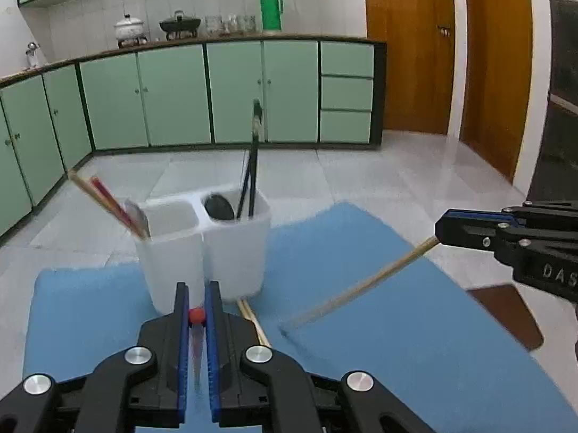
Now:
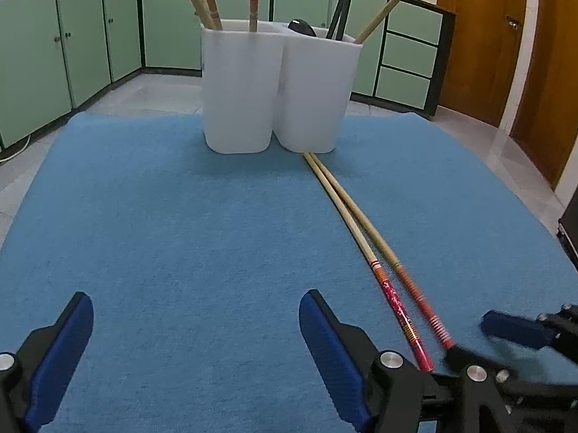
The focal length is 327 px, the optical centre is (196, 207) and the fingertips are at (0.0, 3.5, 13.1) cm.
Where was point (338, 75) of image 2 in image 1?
[253, 242]
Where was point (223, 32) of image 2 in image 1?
[151, 239]
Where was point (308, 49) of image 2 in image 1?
[223, 234]
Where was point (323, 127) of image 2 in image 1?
[247, 279]
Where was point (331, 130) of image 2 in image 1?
[256, 275]
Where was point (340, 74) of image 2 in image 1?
[254, 241]
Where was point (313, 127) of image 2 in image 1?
[238, 281]
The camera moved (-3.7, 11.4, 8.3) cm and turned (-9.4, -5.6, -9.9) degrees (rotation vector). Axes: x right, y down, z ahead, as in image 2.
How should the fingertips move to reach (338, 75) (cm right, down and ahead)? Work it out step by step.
Same point in image 1: (253, 242)
Lens distortion: too large to triangulate
Depth ≈ 25.8 cm
Right of the camera ≈ 12.9 cm
Down from the camera ≈ -11.9 cm
From the fingertips = (right, down, depth) − fingertips = (12.9, -11.9, 25.8) − (0.0, 3.5, 13.1) = (12.9, -15.4, 12.7) cm
Would the fingertips close on that exact spot? no
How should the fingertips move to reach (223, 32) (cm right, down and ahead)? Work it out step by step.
Same point in image 1: (151, 239)
Lens distortion: too large to triangulate
Depth ≈ 23.1 cm
Right of the camera ≈ 2.2 cm
Down from the camera ≈ -13.8 cm
From the fingertips = (right, down, depth) − fingertips = (2.2, -13.8, 23.1) − (0.0, 3.5, 13.1) = (2.2, -17.3, 10.0) cm
Would the fingertips close on that exact spot? no
